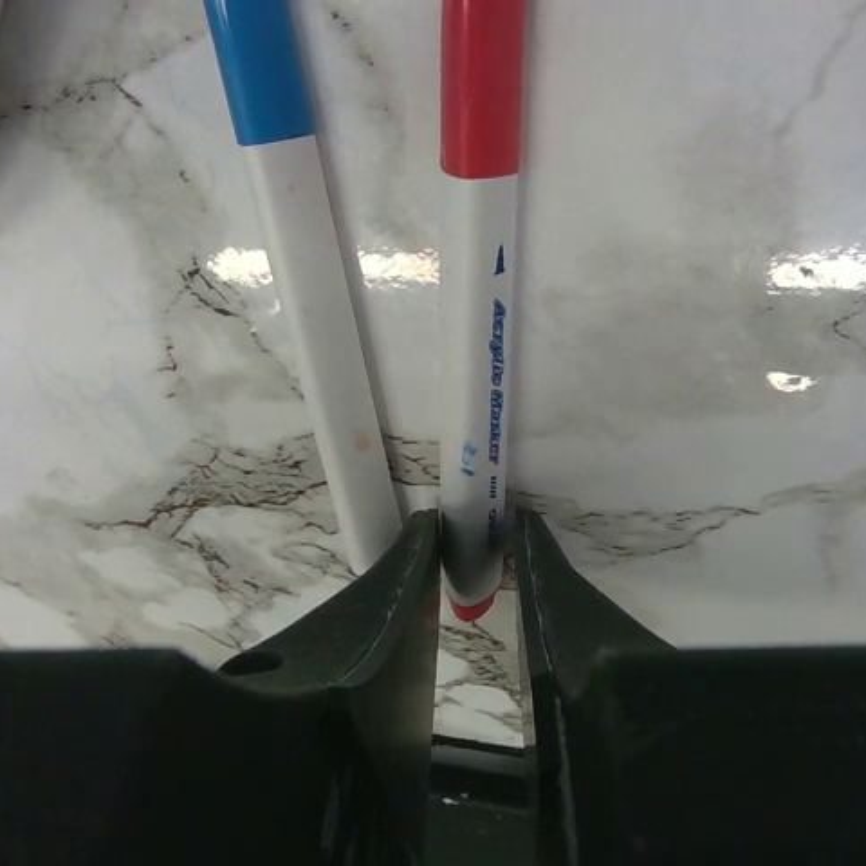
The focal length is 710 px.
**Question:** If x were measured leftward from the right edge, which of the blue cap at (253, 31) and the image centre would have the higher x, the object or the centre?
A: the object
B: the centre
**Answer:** A: the object

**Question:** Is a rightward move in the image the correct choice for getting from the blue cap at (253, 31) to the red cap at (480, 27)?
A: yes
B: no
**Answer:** A: yes

